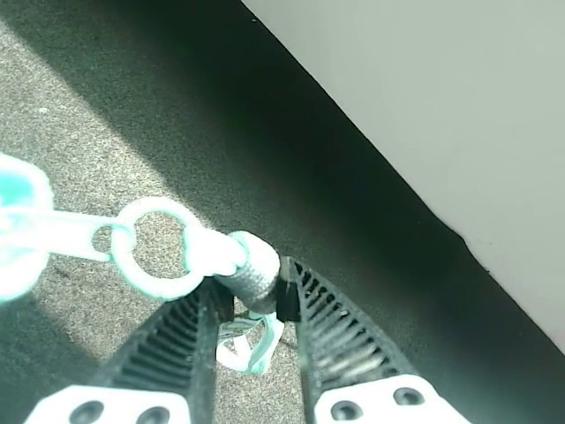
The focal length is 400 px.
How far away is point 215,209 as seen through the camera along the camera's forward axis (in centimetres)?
26.5

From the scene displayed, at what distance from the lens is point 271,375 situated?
25.5cm

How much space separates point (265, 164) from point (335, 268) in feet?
0.305

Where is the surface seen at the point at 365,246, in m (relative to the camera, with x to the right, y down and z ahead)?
(0.057, 0.026, 0.312)

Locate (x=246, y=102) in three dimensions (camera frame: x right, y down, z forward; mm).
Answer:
(-34, -81, 296)

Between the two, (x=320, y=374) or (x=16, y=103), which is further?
(x=16, y=103)

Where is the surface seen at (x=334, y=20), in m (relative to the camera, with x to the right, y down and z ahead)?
(0.031, -0.141, 0.294)

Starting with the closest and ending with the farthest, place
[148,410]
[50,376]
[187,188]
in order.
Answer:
1. [148,410]
2. [50,376]
3. [187,188]

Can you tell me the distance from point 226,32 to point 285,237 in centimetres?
16.2

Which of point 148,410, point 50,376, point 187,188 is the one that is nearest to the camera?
point 148,410

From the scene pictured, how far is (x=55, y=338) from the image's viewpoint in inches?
8.28

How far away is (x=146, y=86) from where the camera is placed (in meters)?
0.265

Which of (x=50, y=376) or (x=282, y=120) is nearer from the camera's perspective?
(x=50, y=376)

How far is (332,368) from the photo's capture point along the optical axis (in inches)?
3.36

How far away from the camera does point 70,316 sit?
0.215 meters

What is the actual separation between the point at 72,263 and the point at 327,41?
0.234 metres

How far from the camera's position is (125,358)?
8.4 cm

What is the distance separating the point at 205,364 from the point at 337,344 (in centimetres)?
3.0

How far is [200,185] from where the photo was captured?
26.5 centimetres

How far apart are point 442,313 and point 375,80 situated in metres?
0.195

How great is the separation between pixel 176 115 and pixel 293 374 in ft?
0.620

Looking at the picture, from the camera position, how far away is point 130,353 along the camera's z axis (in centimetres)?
8.5

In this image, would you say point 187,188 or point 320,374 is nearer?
point 320,374
